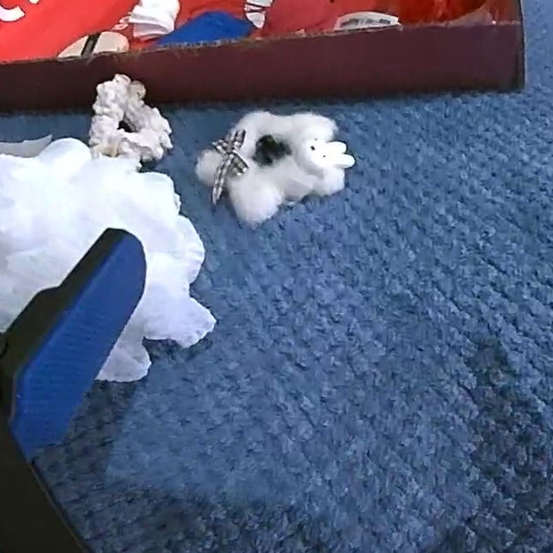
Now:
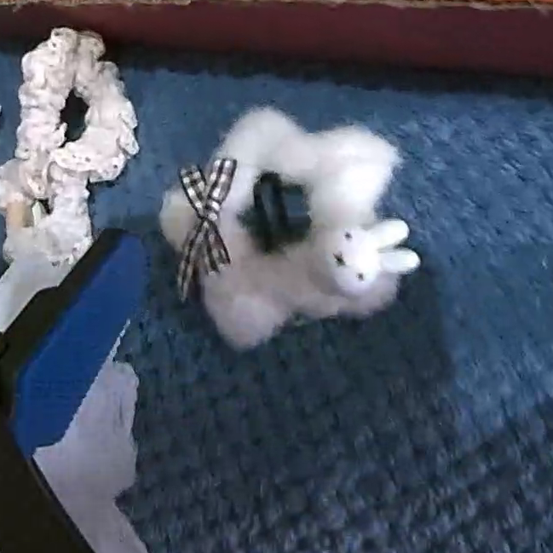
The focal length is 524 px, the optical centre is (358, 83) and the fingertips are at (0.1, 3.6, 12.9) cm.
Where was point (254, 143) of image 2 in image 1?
[253, 124]
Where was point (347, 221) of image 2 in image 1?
[313, 144]
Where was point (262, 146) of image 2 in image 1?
[259, 124]
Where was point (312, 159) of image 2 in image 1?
[289, 125]
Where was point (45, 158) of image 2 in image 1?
[116, 139]
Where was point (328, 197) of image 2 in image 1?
[301, 138]
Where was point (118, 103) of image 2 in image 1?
[159, 119]
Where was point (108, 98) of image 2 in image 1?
[153, 116]
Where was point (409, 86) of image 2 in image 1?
[337, 101]
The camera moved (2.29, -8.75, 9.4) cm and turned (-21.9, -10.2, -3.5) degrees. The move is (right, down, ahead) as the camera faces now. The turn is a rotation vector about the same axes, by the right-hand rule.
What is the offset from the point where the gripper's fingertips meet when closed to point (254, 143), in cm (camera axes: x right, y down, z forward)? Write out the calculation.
Same point in image 1: (253, 124)
Lens distortion: small
Without the rotation = (253, 124) rotated by (21.9, 10.2, 3.5) degrees = (350, -85)
Shift in y = -85 - 143 = -228 px
Pixels from centre = -85 - 83 = -168 px
Depth = (focal length * move down - pixels from centre * move ahead) / shift = (524 * (-8.75) - (-168) * 9.4) / (-228) = (-4585 - (-1579.2)) / (-228) = -3005.8 / (-228) = 13.2 cm
Right of the camera = (x - centre x) * depth / focal length = (254 - 358) * 13.2 / 524 = -2.6 cm
Down from the camera = (y - centre y) * depth / focal length = (143 - 83) * 13.2 / 524 = 1.5 cm
From the fingertips = (right, down, depth) - fingertips = (-2.6, 1.5, 13.2) - (0.1, 3.6, 12.9) = (-2.7, -2.1, 0.3) cm
Is that point where the fingertips would close? no
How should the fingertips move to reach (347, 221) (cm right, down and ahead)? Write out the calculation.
Same point in image 1: (313, 144)
Lens distortion: small
Without the rotation = (313, 144) rotated by (21.9, 10.2, 3.5) degrees = (410, -60)
Shift in y = -60 - 221 = -281 px
Pixels from centre = -60 - 83 = -143 px
Depth = (focal length * move down - pixels from centre * move ahead) / shift = (524 * (-8.75) - (-143) * 9.4) / (-281) = (-4585 - (-1344.2)) / (-281) = -3240.8 / (-281) = 11.5 cm
Right of the camera = (x - centre x) * depth / focal length = (347 - 358) * 11.5 / 524 = -0.2 cm
Down from the camera = (y - centre y) * depth / focal length = (221 - 83) * 11.5 / 524 = 3.0 cm
From the fingertips = (right, down, depth) - fingertips = (-0.2, 3.0, 11.5) - (0.1, 3.6, 12.9) = (-0.3, -0.6, -1.4) cm
Is that point where the fingertips would close? yes
